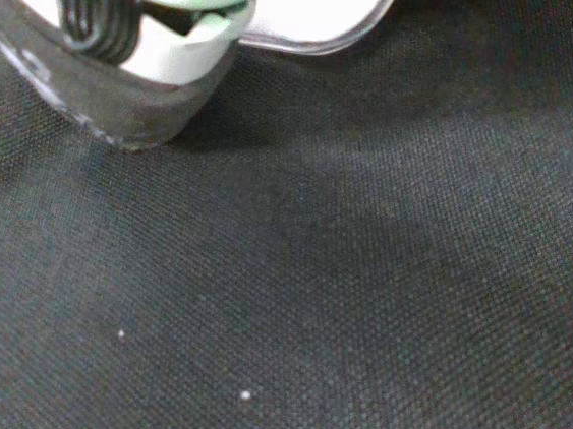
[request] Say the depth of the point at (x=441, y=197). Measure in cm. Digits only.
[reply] 10.1
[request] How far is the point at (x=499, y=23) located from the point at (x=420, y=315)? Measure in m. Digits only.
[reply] 0.067
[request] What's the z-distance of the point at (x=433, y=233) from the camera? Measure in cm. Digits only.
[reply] 9.7
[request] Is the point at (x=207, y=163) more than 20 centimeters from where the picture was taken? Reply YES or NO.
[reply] NO
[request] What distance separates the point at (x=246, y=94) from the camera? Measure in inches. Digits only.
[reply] 4.9
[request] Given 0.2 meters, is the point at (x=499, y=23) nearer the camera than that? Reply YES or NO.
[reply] YES
